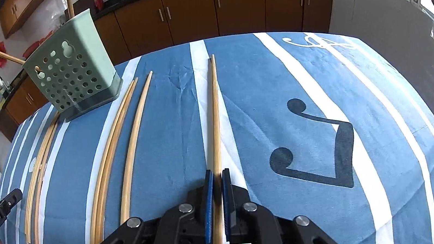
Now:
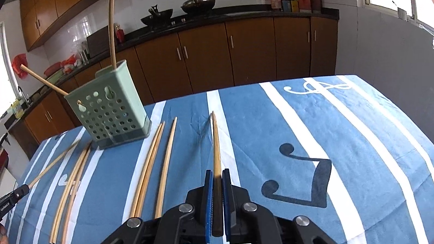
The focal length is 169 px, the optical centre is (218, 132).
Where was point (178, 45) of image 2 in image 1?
[161, 6]
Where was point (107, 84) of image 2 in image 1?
[64, 38]
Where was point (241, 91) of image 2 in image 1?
[232, 40]
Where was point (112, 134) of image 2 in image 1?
[76, 100]
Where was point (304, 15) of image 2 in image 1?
out of view
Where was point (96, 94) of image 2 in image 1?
[53, 53]
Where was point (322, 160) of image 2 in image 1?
[342, 122]
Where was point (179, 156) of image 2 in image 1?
[153, 117]
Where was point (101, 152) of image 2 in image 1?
[67, 124]
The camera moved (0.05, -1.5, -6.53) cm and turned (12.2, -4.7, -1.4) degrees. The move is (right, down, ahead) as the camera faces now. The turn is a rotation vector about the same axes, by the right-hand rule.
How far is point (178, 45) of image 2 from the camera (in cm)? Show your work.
Match in image 1: (161, 6)
Lens distortion: too large to triangulate
Depth by eye ~ 117.5 cm
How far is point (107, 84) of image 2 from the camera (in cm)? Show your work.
Match in image 1: (64, 38)
Lens distortion: too large to triangulate
Depth by eye ~ 21.4 cm
